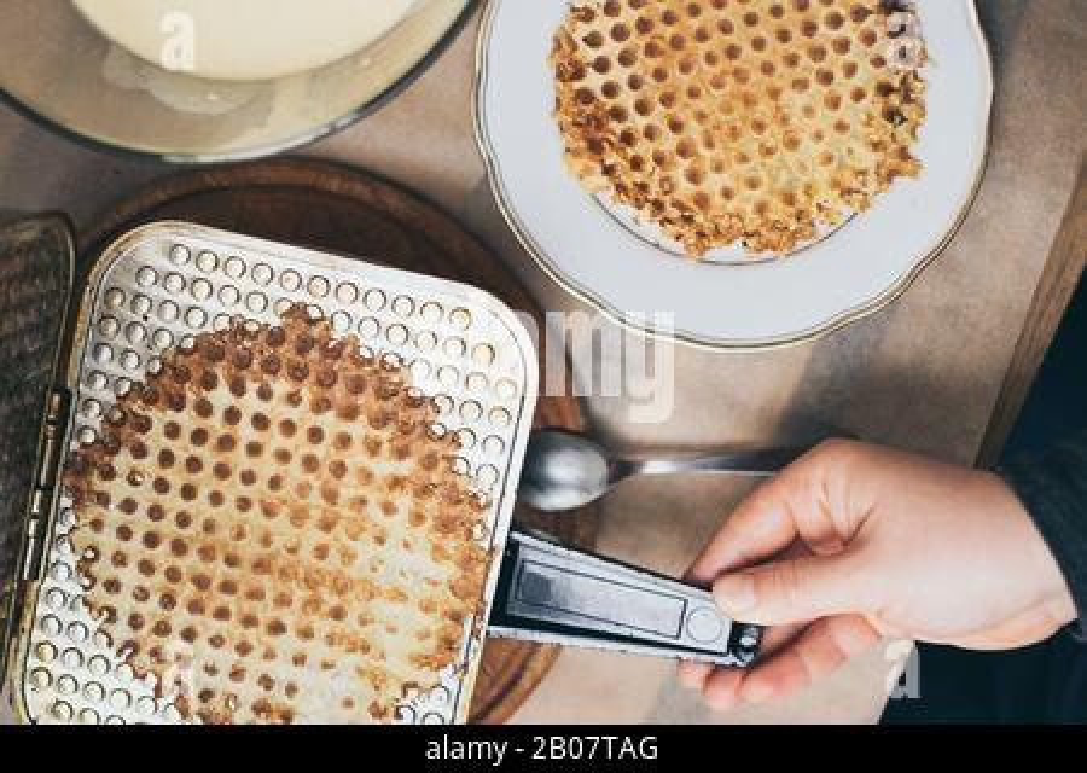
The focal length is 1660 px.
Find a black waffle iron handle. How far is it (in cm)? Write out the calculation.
Location: (609, 607)
Edges: (498, 580), (757, 643)
Size in pixels = √((757 - 498)² + (643 - 580)²) = 267 px
Real size ≈ 10.0 cm
Distance = focal length × real size / size in pixels = 1660 × 10.0 / 267 = 62.2 cm
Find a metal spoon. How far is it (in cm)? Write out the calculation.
Location: (602, 469)
Edges: (522, 474), (808, 450)
Size in pixels = √((808 - 522)² + (474 - 450)²) = 287 px
Real size ≈ 11.3 cm
Distance = focal length × real size / size in pixels = 1660 × 11.3 / 287 = 65.4 cm
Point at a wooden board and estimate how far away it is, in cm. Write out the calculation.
Location: (380, 242)
Edges: (264, 165), (554, 658)
Size in pixels = √((554 - 264)² + (658 - 165)²) = 572 px
Real size ≈ 22.7 cm
Distance = focal length × real size / size in pixels = 1660 × 22.7 / 572 = 65.9 cm
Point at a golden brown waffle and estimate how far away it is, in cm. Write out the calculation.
Location: (278, 530)
Edges: (124, 399), (448, 665)
Size in pixels = √((448 - 124)² + (665 - 399)²) = 419 px
Real size ≈ 15.4 cm
Distance = focal length × real size / size in pixels = 1660 × 15.4 / 419 = 61.0 cm
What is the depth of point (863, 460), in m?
0.656
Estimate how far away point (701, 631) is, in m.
0.644
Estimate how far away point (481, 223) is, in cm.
67.2
